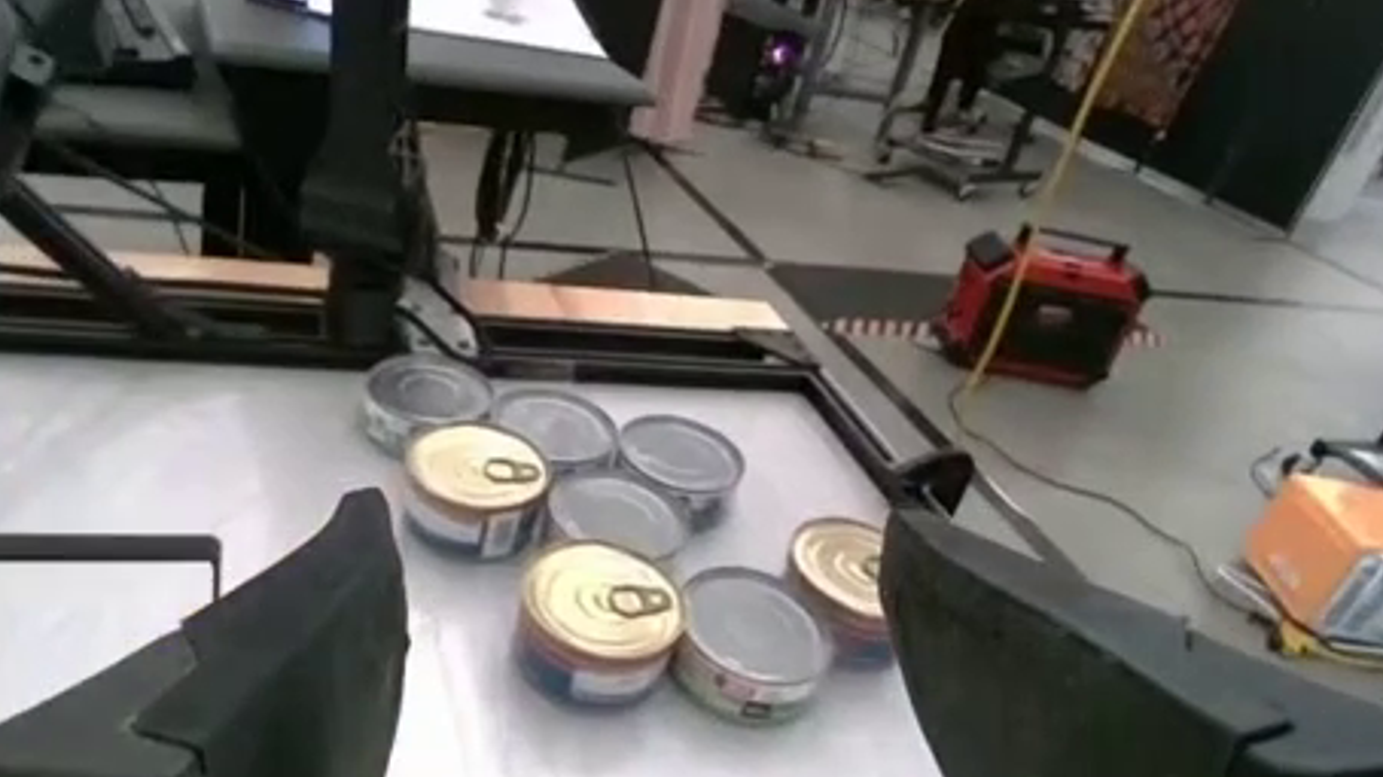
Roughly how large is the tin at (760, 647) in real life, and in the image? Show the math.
True span ≈ 7.9 cm
Endpoints: (683, 637), (831, 657)
Apparent span = √((831 − 683)² + (657 − 637)²) = 149 px
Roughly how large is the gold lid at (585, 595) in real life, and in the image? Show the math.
True span ≈ 8.1 cm
Endpoints: (529, 577), (682, 628)
Apparent span = √((682 − 529)² + (628 − 577)²) = 161 px
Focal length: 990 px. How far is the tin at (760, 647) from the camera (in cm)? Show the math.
Depth = focal length × true span ÷ apparent span = 990 × 7.9 ÷ 149 = 52.5 cm
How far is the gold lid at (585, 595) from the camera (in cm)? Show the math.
Depth = focal length × true span ÷ apparent span = 990 × 8.1 ÷ 161 = 49.8 cm
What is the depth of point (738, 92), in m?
5.063
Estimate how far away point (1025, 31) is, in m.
4.539
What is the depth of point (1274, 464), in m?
2.795
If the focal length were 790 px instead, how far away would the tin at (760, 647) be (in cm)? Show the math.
Depth = focal length × true span ÷ apparent span = 790 × 7.9 ÷ 149 = 41.9 cm
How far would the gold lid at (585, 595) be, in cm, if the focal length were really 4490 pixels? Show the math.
Depth = focal length × true span ÷ apparent span = 4490 × 8.1 ÷ 161 = 225.9 cm
